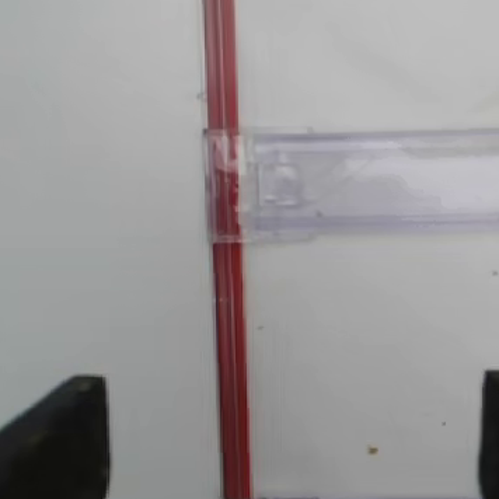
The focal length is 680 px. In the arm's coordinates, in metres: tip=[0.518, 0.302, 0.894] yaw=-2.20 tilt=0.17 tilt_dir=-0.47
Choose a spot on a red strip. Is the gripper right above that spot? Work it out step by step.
Red strip: pixel (222, 282)
Spot straight below the gripper: (299, 267)
Offset right in the image: about -0.028 m
Offset up in the image: about -0.006 m
Image right, in the arm's axes = (cos(yaw), sin(yaw)) = (cos(-2.20), sin(-2.20)) = (-0.589, -0.808)
Image up, in the arm's axes = (-sin(yaw), cos(yaw)) = (0.808, -0.589)
Move = offset right * image right + offset up * image up = -0.028 * (-0.589, -0.808) + (-0.006) * (0.808, -0.589) = (0.012, 0.026) m
Goal = tip + move = (0.518, 0.302) + (0.012, 0.026) = (0.530, 0.328) m
Distance to move = sqrt(0.012^2 + 0.026^2) = 0.029 m
Lined up (within 0.02 m)? 0.029 >= 0.02, so no
